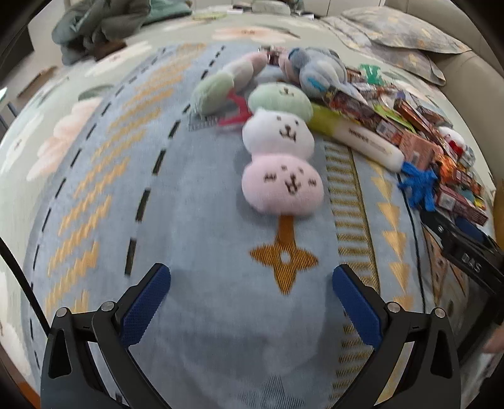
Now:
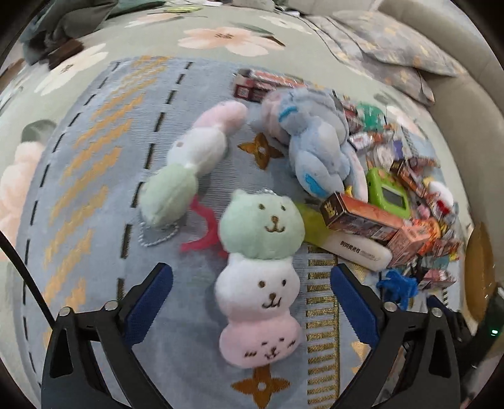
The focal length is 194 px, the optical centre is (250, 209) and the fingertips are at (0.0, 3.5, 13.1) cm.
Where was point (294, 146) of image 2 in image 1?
[301, 72]
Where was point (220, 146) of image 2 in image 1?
[249, 67]
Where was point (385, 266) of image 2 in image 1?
[400, 166]
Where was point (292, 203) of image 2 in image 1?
[300, 89]
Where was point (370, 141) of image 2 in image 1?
[373, 89]
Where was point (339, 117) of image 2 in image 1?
[336, 60]
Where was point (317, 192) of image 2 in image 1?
[319, 88]
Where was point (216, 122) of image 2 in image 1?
[245, 58]
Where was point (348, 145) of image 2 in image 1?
[350, 85]
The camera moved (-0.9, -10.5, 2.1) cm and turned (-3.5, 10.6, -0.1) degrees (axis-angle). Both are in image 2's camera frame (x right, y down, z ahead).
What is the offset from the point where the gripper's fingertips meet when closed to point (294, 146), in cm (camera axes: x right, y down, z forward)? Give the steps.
Match in image 1: (301, 72)
Lens distortion: too large to triangulate
Estimated depth ~ 13.5 cm
Right of the camera ~ 3.2 cm
Down from the camera ~ -4.7 cm
From the fingertips = (right, down, depth) - fingertips = (3.2, -4.7, 13.5) - (0.0, 3.5, 13.1) = (3.2, -8.2, 0.4) cm
Between the fingers? no
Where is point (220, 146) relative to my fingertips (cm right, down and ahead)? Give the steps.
Match in image 1: (249, 67)
Lens distortion: too large to triangulate
Estimated depth ~ 12.2 cm
Right of the camera ~ -2.0 cm
Down from the camera ~ -4.2 cm
From the fingertips = (right, down, depth) - fingertips = (-2.0, -4.2, 12.2) - (0.0, 3.5, 13.1) = (-2.0, -7.7, -0.9) cm
Between the fingers? no
